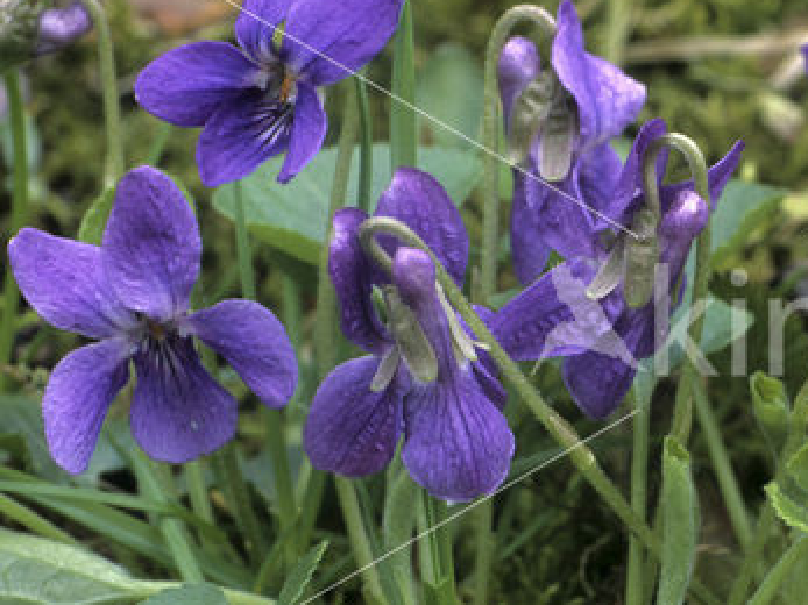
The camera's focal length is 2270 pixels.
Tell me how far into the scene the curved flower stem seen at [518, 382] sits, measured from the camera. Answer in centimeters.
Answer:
15.2
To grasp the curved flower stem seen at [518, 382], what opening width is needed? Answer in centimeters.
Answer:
0.1
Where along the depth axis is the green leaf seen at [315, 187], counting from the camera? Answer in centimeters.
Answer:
18.3
